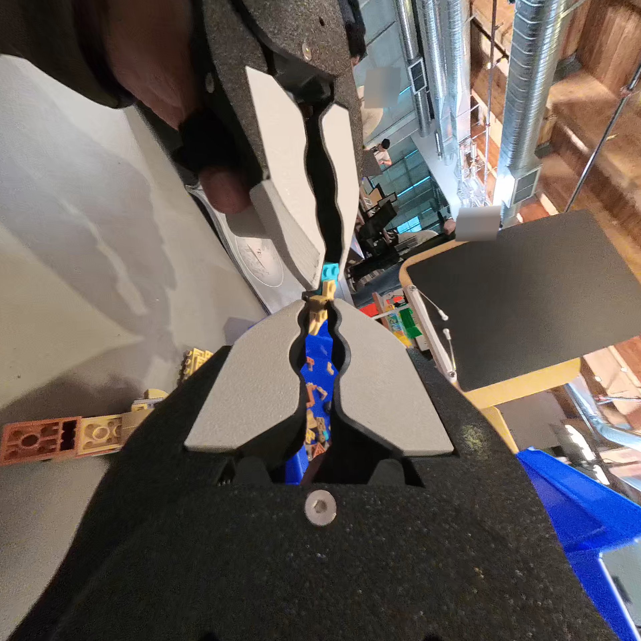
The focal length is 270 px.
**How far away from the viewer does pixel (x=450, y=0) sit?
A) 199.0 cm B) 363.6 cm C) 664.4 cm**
B) 363.6 cm

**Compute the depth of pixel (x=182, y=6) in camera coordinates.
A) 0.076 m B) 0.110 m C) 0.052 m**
B) 0.110 m

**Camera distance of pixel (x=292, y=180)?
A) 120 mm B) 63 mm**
A) 120 mm

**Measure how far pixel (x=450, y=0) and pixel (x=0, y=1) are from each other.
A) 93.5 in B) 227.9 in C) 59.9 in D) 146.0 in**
B) 227.9 in

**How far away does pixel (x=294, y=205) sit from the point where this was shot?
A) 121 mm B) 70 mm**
A) 121 mm

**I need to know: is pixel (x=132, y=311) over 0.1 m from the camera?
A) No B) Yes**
B) Yes

